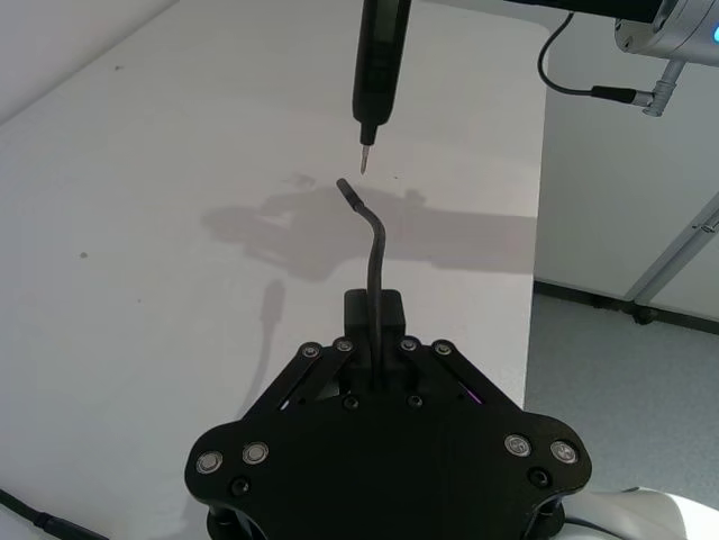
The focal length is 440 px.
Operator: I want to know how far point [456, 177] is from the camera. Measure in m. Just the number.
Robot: 0.440
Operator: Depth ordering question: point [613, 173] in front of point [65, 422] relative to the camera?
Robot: No
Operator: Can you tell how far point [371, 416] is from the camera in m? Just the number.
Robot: 0.111
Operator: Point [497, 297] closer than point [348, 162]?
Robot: Yes
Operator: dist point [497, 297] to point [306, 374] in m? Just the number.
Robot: 0.245
